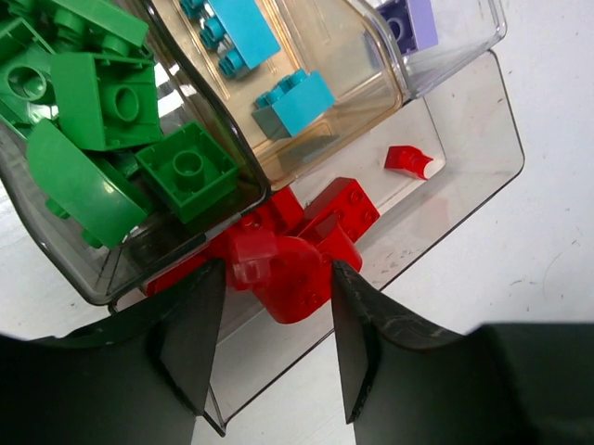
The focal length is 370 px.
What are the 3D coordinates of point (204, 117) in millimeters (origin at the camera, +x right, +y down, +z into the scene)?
(-39, -50, 166)

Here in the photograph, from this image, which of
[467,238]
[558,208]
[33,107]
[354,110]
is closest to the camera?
[33,107]

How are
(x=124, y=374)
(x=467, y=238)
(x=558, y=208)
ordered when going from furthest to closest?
(x=558, y=208)
(x=467, y=238)
(x=124, y=374)

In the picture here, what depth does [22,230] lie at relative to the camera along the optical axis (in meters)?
0.172

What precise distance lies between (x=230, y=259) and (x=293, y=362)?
58 millimetres

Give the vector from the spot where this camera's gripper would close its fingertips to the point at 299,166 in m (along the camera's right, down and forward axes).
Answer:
(0.009, -0.043, 0.009)

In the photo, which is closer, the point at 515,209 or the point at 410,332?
the point at 410,332

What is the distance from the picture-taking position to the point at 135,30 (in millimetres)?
134

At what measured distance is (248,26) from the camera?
0.165 m

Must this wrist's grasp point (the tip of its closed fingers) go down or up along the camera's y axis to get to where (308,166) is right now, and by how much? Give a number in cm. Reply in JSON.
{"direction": "up", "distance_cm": 4.3}

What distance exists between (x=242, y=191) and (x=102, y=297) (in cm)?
6.8

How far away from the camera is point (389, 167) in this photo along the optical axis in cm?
24.6

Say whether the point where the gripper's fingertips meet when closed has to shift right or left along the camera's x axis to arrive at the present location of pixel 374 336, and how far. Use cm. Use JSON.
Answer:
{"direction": "right", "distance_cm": 2.3}

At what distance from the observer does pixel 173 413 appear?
0.086 meters

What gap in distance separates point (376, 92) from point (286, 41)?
0.221ft

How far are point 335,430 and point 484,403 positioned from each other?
0.270m

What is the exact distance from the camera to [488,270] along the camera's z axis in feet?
1.016

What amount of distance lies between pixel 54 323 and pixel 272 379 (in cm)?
11.5

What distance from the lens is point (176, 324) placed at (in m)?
0.088

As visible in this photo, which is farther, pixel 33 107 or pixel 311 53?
pixel 311 53

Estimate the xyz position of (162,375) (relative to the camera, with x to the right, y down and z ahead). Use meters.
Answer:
(-0.028, 0.033, 0.079)

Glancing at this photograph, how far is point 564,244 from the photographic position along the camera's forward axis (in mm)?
347

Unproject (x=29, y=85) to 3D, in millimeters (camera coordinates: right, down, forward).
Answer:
(-99, -53, 136)

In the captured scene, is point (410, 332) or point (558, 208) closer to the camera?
point (410, 332)

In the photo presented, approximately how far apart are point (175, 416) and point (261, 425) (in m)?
0.179

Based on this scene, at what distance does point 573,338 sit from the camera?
0.033m

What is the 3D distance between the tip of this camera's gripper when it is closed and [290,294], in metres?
0.041
